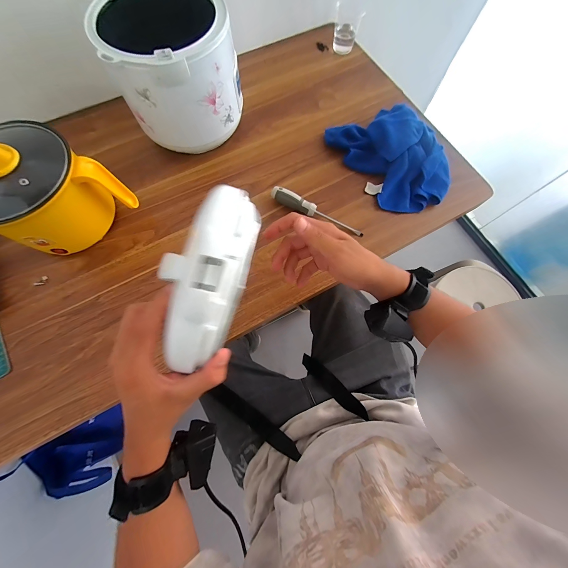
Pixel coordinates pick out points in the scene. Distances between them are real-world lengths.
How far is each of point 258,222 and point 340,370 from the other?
41.3 cm

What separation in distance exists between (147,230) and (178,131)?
188mm

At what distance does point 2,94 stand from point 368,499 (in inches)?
34.45

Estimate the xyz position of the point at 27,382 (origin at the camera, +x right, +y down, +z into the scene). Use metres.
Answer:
(-0.395, 0.152, 0.382)

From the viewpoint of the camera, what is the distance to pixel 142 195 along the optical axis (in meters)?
0.472

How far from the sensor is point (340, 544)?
22.3 cm

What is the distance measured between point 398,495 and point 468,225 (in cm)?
141.1

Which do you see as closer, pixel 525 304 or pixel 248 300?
pixel 248 300

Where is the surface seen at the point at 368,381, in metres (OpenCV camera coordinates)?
(0.173, 0.200, 0.506)

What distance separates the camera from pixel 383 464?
27.6 cm

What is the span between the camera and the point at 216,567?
0.926ft

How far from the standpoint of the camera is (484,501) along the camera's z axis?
205 mm

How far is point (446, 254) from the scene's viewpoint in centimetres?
135.8

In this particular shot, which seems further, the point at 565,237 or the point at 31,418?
the point at 565,237

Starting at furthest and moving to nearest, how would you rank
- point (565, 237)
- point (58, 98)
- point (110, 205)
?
point (565, 237) → point (58, 98) → point (110, 205)

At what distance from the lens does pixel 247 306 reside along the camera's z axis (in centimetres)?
41.9

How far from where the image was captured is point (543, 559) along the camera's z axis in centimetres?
15.9

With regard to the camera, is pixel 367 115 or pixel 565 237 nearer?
pixel 367 115

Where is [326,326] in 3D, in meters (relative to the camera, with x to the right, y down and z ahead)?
(0.106, 0.106, 0.616)

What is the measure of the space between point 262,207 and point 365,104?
0.350m

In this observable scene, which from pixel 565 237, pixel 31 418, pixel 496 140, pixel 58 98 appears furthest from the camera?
pixel 496 140

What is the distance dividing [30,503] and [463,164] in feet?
4.247

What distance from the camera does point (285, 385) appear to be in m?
0.524
